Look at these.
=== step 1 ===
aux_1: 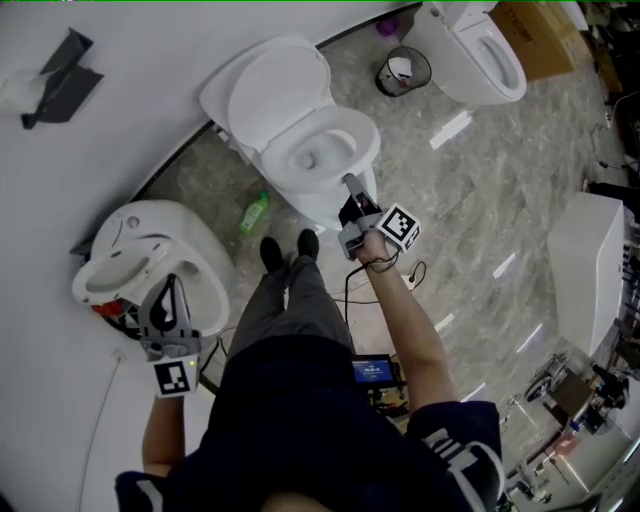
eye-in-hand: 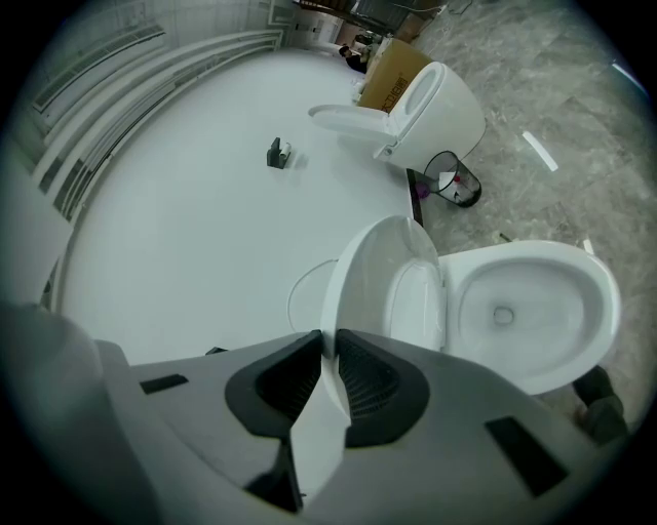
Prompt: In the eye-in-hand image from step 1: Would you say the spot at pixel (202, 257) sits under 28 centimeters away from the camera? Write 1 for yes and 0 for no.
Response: 0

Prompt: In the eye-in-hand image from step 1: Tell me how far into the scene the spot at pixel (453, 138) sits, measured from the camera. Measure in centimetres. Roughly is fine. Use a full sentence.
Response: The camera depth at the spot at pixel (453, 138) is 63 centimeters.

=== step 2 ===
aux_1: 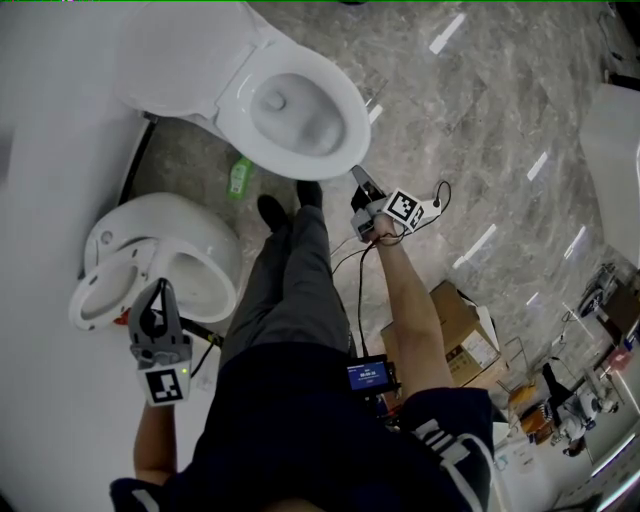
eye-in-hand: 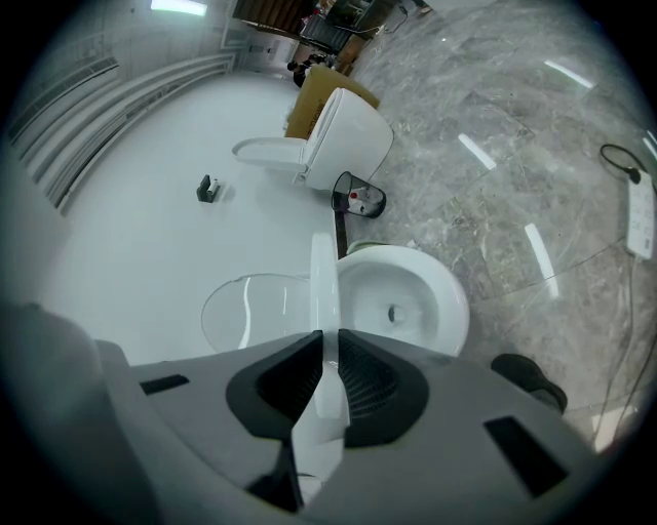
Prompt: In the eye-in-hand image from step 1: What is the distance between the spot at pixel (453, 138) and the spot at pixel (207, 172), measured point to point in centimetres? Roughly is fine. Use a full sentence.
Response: As the crow flies, the spot at pixel (453, 138) to the spot at pixel (207, 172) is 149 centimeters.

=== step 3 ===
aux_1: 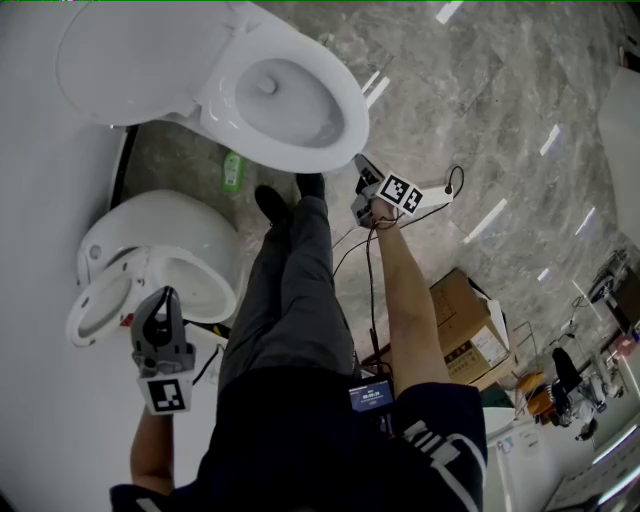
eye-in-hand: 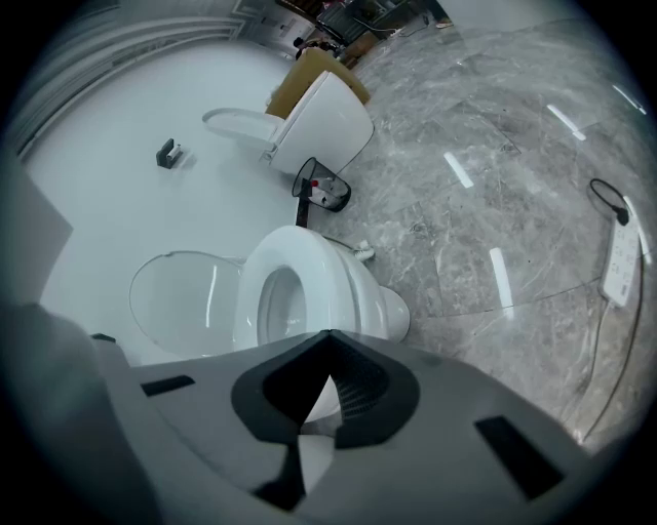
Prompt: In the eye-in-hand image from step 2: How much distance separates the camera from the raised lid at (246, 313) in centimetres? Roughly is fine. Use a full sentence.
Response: From the look of it, the raised lid at (246, 313) is 52 centimeters from the camera.

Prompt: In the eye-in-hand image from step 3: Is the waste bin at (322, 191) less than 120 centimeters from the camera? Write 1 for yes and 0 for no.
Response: 1

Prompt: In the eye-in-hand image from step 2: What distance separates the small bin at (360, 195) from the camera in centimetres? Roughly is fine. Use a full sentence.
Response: The small bin at (360, 195) sits 82 centimeters from the camera.

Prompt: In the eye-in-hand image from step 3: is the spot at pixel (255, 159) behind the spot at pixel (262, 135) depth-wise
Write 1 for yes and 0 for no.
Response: 1

